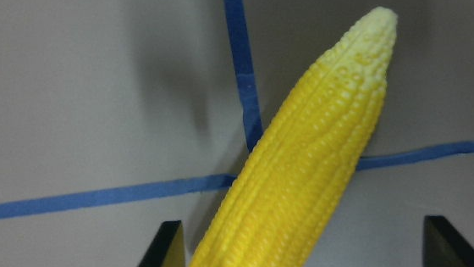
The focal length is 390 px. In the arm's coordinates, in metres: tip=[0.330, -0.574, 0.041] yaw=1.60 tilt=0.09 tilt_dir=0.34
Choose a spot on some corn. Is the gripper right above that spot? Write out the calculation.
Corn: at (276, 211)
Spot straight below the gripper: (295, 201)
Gap right in the picture: about -0.009 m
Gap up in the picture: about -0.005 m
Picture right, in the arm's axes = (cos(yaw), sin(yaw)) = (cos(1.60), sin(1.60)) = (-0.029, 1.000)
Picture up, in the arm's axes = (-sin(yaw), cos(yaw)) = (-1.000, -0.029)
Move = gap right * picture right + gap up * picture up = -0.009 * (-0.029, 1.000) + (-0.005) * (-1.000, -0.029) = (0.005, -0.009) m
New position = tip + move = (0.330, -0.574) + (0.005, -0.009) = (0.335, -0.583) m
Distance to move = sqrt(0.005^2 + (-0.009)^2) = 0.010 m
Lined up (within 0.02 m)? 0.010 < 0.02, so yes
